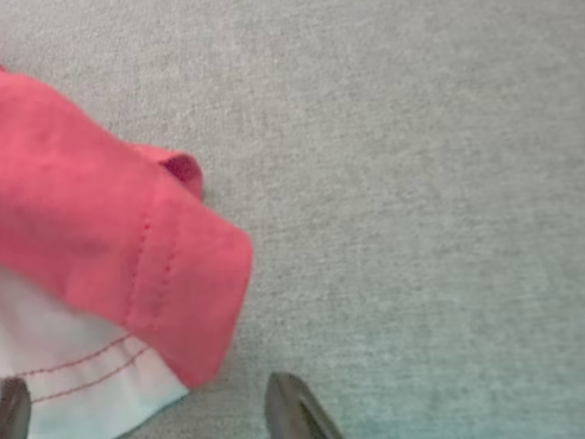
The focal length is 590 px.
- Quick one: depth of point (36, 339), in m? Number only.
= 0.109
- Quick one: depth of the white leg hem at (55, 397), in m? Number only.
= 0.108
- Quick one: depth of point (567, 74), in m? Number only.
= 0.176
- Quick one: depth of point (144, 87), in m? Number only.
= 0.200
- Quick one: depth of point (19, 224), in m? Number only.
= 0.098
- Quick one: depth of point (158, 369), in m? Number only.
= 0.115
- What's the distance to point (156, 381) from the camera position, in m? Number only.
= 0.114
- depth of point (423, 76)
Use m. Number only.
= 0.183
